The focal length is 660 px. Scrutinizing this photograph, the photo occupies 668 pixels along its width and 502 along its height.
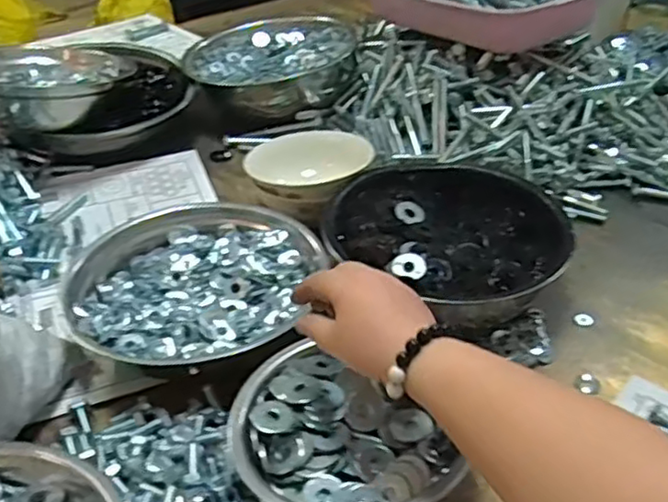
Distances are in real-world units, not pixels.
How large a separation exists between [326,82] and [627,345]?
56.3 cm

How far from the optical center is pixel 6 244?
702 millimetres

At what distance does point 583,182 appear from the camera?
2.673ft

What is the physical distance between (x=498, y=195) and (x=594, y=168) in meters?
0.20

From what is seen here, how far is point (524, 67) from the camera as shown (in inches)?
35.08

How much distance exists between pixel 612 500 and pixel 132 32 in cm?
120.5

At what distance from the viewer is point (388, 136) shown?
2.946 ft

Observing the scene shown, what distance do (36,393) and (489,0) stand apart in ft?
2.21

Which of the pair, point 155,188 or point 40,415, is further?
point 155,188

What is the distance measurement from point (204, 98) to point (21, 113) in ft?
0.79

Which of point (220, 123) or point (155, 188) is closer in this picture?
point (155, 188)

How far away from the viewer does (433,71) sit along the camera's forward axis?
88.7 cm

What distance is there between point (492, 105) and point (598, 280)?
0.943 feet

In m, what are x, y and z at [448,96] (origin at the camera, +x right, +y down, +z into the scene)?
(0.153, -0.203, 0.872)

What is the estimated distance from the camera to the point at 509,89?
81.9cm

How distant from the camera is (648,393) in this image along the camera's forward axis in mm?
552

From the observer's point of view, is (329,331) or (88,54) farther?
(88,54)

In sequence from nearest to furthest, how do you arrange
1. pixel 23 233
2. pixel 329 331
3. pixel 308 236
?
pixel 329 331
pixel 308 236
pixel 23 233

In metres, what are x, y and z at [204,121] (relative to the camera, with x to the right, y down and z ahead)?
(-0.181, -0.183, 0.986)

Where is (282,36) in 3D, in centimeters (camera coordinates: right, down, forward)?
(-7.7, -33.6, 107.6)

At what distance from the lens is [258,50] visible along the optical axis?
1.08 metres

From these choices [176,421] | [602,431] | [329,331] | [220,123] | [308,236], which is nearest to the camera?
[602,431]

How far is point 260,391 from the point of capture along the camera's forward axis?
0.50 meters
